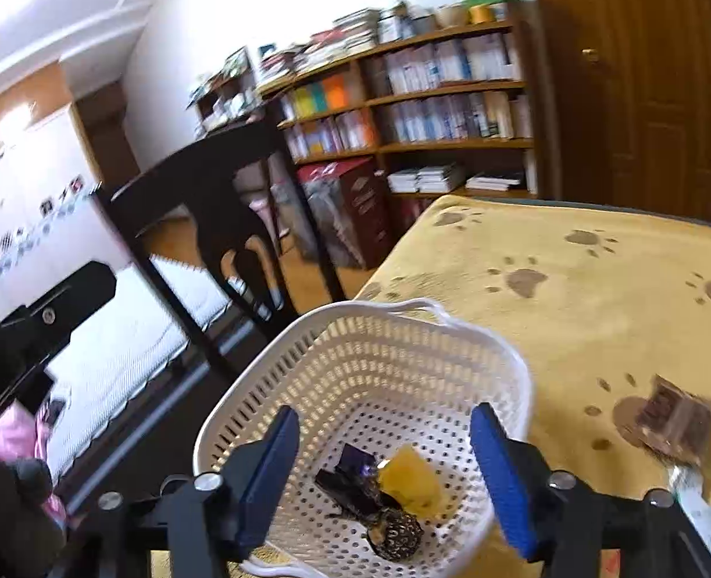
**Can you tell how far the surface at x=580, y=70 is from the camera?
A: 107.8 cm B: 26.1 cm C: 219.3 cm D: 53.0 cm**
A

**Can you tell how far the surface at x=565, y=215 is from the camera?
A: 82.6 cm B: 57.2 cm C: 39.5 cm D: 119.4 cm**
C

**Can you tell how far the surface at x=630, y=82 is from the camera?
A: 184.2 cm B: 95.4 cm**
B

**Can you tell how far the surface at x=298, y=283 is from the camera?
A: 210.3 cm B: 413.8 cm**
A

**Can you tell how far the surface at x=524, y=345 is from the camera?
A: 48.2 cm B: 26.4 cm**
B

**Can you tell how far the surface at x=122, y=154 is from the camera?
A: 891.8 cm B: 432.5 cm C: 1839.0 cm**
B

